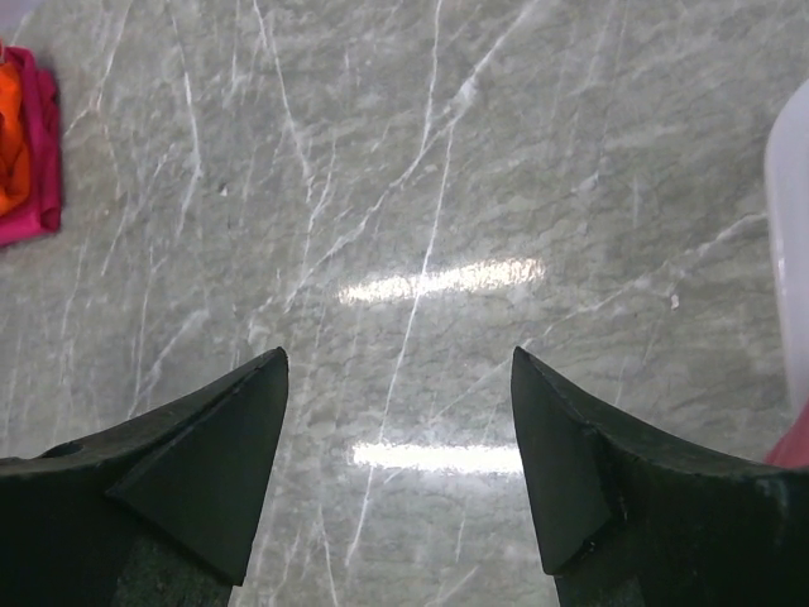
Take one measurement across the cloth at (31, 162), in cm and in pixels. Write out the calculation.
Physical size ~ 19.4 cm
Endpoints: (29, 236), (36, 65)
Size in the image = sqrt((36 - 29)**2 + (236 - 65)**2) = 171 px
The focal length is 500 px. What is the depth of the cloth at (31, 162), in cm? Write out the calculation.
Depth = focal length * physical size / size in the image = 500 * 19.4 / 171 = 56.7 cm
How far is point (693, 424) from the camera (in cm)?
26.8
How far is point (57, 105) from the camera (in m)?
0.564
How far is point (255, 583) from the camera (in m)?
0.418
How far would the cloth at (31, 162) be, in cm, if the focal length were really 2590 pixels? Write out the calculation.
Depth = focal length * physical size / size in the image = 2590 * 19.4 / 171 = 293.8 cm
